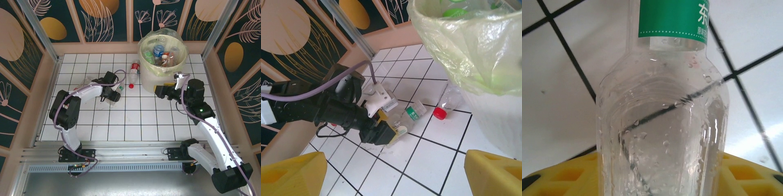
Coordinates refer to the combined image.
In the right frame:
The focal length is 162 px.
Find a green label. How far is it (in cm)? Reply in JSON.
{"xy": [670, 18], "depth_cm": 8.5}
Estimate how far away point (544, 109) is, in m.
0.123
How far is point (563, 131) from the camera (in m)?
0.124
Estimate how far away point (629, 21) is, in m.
0.115
